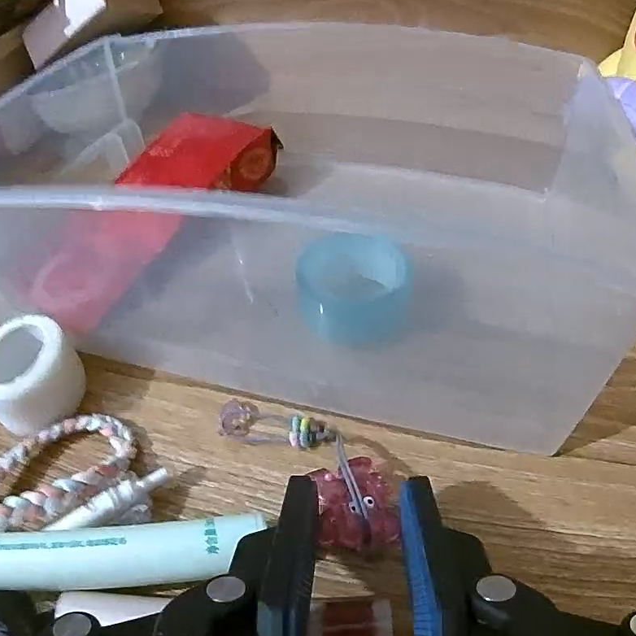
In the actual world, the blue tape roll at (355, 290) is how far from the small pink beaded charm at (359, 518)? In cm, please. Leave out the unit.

5.8

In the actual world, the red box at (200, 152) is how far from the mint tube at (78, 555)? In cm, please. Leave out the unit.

17.7

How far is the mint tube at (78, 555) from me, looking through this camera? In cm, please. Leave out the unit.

10.4

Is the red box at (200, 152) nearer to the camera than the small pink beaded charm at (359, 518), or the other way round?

small pink beaded charm

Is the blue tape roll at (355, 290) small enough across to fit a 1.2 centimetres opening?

no

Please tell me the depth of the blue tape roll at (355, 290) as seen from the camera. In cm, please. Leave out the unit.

10.6

